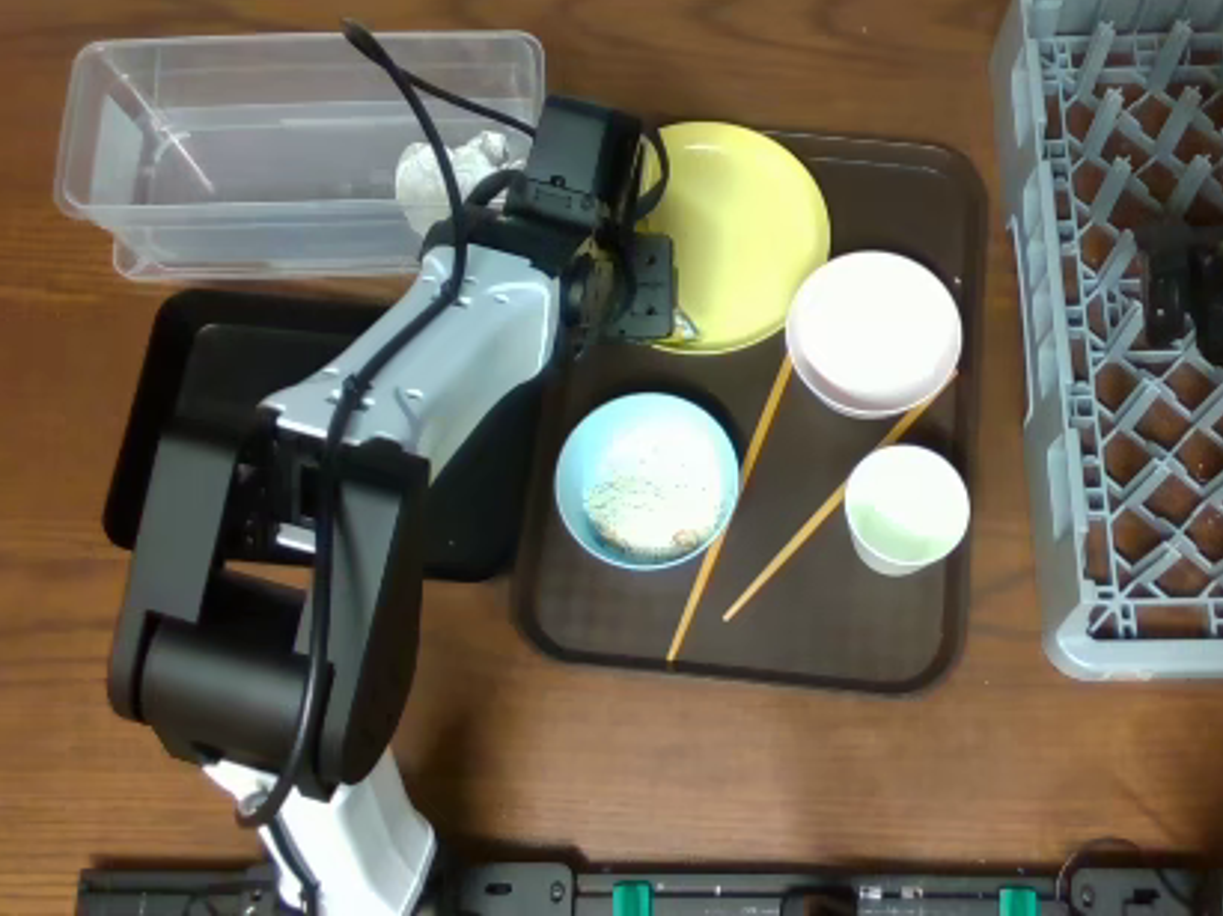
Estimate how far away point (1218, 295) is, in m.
0.678
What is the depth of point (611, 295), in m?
0.786
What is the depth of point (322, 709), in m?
0.479
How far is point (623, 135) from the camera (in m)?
0.739
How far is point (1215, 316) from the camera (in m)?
0.685
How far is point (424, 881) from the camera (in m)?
0.693
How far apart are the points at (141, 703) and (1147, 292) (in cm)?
50.1
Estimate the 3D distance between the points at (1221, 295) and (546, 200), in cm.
34.9
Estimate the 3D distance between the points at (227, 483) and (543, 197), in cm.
28.8
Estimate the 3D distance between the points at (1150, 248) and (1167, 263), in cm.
1.4
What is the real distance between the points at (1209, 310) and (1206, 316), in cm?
0.4
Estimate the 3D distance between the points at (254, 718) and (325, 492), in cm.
8.3
